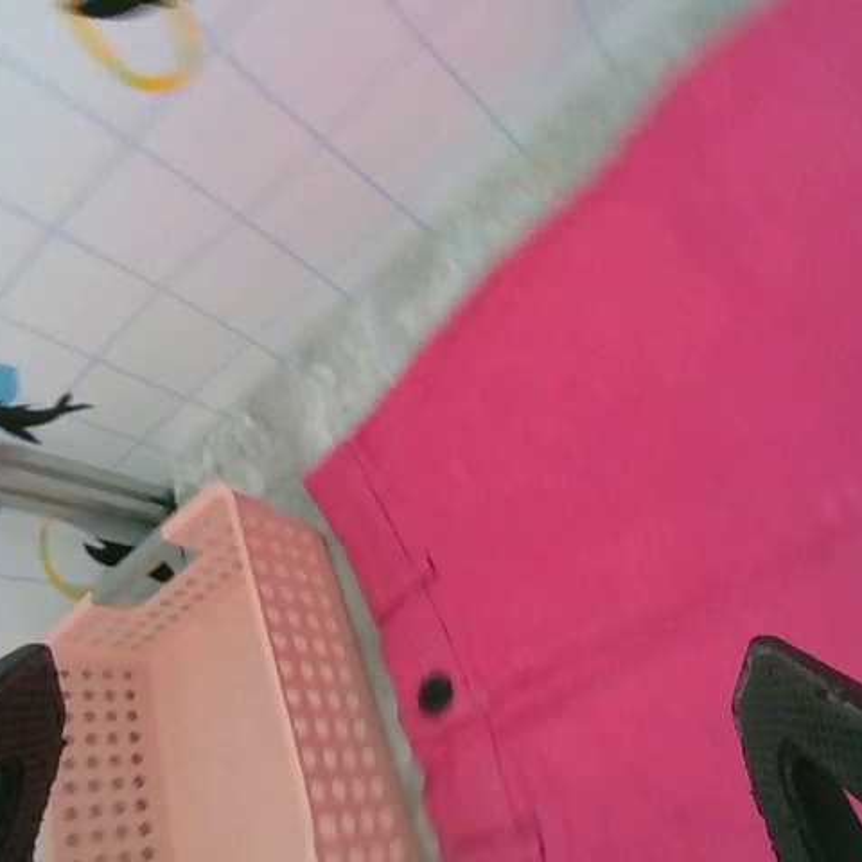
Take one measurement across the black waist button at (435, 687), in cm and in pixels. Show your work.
Real size ≈ 2.3 cm
Edge pixels: (435, 670), (435, 717)
Size in the image = 717 - 670 = 47 px
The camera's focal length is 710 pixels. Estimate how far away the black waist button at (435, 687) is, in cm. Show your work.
Depth = focal length * real size / size in the image = 710 * 2.3 / 47 = 34.7 cm
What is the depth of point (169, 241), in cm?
43.2
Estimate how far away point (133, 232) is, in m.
0.419
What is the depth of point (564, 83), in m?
0.423
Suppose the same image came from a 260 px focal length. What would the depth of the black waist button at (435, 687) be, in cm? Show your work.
Depth = focal length * real size / size in the image = 260 * 2.3 / 47 = 12.7 cm
